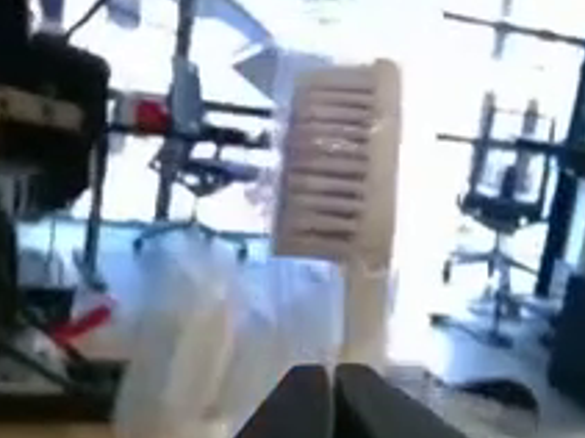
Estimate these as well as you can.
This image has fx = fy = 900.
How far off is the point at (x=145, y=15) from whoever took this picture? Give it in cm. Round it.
~440 centimetres

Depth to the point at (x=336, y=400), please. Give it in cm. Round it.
~9 centimetres

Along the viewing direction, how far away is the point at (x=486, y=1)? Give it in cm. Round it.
~478 centimetres

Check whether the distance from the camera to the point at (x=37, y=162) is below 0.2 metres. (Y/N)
N

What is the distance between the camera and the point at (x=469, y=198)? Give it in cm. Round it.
~476 centimetres

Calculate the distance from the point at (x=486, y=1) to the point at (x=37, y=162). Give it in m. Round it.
~4.64 metres

